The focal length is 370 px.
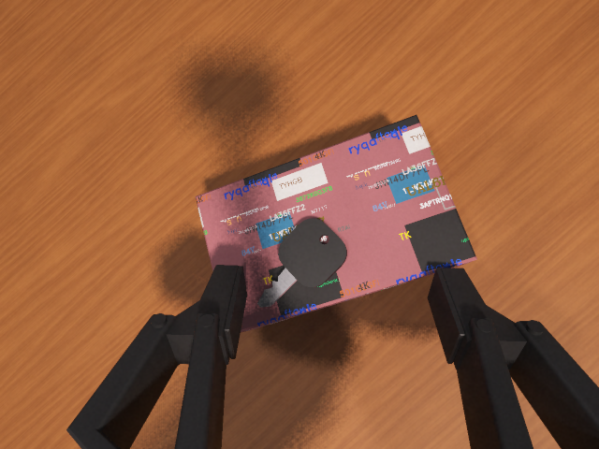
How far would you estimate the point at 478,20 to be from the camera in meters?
0.193

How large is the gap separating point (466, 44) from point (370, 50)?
49mm

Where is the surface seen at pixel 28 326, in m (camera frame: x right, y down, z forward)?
(-0.156, 0.059, 0.215)

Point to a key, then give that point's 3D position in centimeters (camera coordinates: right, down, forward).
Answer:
(306, 259), at (0.3, 1.4, 14.9)

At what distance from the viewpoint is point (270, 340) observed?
0.605 feet

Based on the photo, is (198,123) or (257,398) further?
(198,123)

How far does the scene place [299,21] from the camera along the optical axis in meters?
0.215

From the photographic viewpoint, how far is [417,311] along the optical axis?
0.173 meters

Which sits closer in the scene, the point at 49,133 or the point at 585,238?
the point at 585,238

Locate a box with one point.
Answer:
(357, 202)

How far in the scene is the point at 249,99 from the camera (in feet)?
0.697

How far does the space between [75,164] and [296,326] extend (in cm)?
16.9

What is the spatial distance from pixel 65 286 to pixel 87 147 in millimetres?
85

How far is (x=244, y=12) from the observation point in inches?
8.83

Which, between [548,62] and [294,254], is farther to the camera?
[548,62]

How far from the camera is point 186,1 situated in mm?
235

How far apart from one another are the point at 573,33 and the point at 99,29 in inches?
10.84

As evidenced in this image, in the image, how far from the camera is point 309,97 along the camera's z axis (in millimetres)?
205

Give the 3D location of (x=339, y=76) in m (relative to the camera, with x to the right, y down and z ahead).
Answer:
(0.022, -0.081, 0.203)
